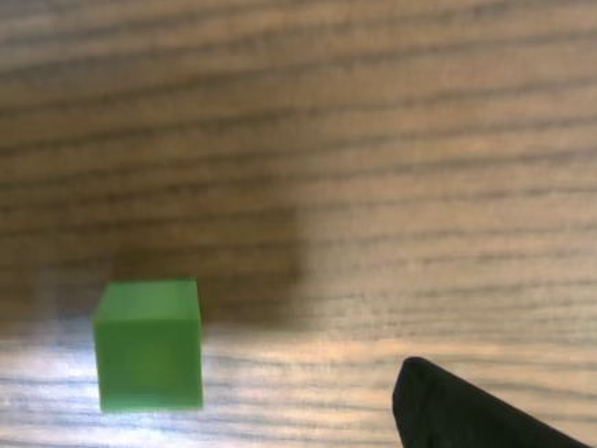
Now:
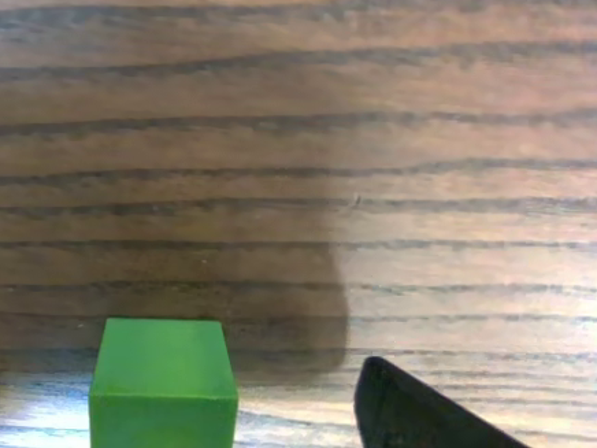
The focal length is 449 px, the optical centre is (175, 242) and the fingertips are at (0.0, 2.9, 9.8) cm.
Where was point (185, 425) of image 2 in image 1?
[160, 340]
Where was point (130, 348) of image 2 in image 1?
[122, 295]
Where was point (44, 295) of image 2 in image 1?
[60, 271]
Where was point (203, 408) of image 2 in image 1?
[175, 325]
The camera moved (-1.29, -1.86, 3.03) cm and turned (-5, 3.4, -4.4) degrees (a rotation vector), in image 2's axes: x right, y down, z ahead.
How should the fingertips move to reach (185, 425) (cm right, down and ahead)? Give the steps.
In image 1: (160, 340)
Lens distortion: small
Without the rotation = (160, 340) rotated by (5, -3.4, 4.4) degrees = (128, 298)
Parallax in y = 298 - 425 = -127 px
Pixels from centre = 298 - 242 = 56 px
Depth = (focal length * move down - pixels from centre * move ahead) / parallax = (449 * (-1.86) - 56 * 3.03) / (-127) = (-835.14 - 169.68) / (-127) = -1004.82 / (-127) = 7.9 cm
Right of the camera = (x - centre x) * depth / focal length = (185 - 175) * 7.9 / 449 = 0.2 cm
Down from the camera = (y - centre y) * depth / focal length = (425 - 242) * 7.9 / 449 = 3.2 cm
From the fingertips = (right, down, depth) - fingertips = (0.2, 3.2, 7.9) - (0.0, 2.9, 9.8) = (0.2, 0.3, -1.9) cm
Between the fingers? yes
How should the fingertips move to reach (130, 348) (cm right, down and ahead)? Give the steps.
In image 1: (122, 295)
Lens distortion: small
Without the rotation = (122, 295) rotated by (5, -3.4, 4.4) degrees = (93, 251)
Parallax in y = 251 - 348 = -97 px
Pixels from centre = 251 - 242 = 9 px
Depth = (focal length * move down - pixels from centre * move ahead) / parallax = (449 * (-1.86) - 9 * 3.03) / (-97) = (-835.14 - 27.27) / (-97) = -862.41 / (-97) = 8.9 cm
Right of the camera = (x - centre x) * depth / focal length = (130 - 175) * 8.9 / 449 = -0.9 cm
Down from the camera = (y - centre y) * depth / focal length = (348 - 242) * 8.9 / 449 = 2.1 cm
From the fingertips = (right, down, depth) - fingertips = (-0.9, 2.1, 8.9) - (0.0, 2.9, 9.8) = (-0.9, -0.8, -0.9) cm
Between the fingers? maybe
